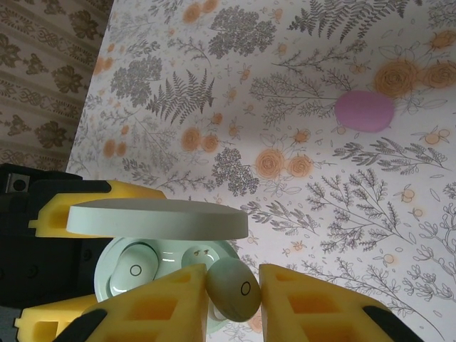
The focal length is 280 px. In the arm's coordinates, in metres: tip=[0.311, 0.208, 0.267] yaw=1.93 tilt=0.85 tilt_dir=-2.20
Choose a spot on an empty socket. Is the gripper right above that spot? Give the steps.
Empty socket: at (201, 257)
Where the gripper would land: (233, 276)
Error right in the picture ~ -0.018 m
Error up in the picture ~ 0.006 m
Picture right, in the arm's axes = (cos(yaw), sin(yaw)) = (cos(1.93), sin(1.93)) = (-0.352, 0.936)
Picture up, in the arm's axes = (-sin(yaw), cos(yaw)) = (-0.936, -0.352)
Move = error right * picture right + error up * picture up = -0.018 * (-0.352, 0.936) + 0.006 * (-0.936, -0.352) = (0.001, -0.019) m
Target = tip + move = (0.311, 0.208) + (0.001, -0.019) = (0.312, 0.189) m
Length of the move = sqrt(0.001**2 + (-0.019)**2) = 0.019 m
Lined up (within 0.02 m)? 0.019 < 0.02, so yes
